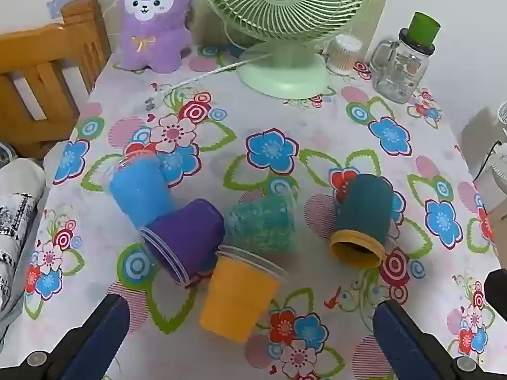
how far away is the yellow plastic cup from the camera in this shot
26.0 cm
Does the yellow plastic cup fit in 4 cm of space side to side?
no
